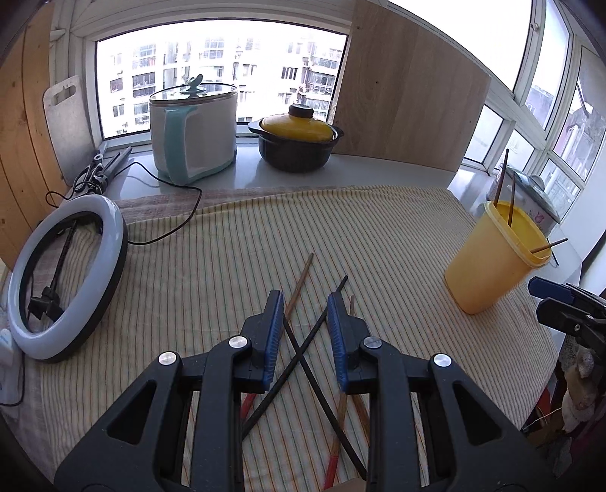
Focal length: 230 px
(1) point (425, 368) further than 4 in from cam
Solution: No.
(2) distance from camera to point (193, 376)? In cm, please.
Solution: ~6.4 cm.
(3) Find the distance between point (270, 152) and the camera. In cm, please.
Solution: ~41.7 cm.
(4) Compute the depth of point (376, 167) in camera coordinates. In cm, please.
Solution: ~54.6 cm.
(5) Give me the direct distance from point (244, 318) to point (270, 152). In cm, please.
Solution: ~31.2 cm.
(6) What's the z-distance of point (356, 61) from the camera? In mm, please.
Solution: ~393 mm.
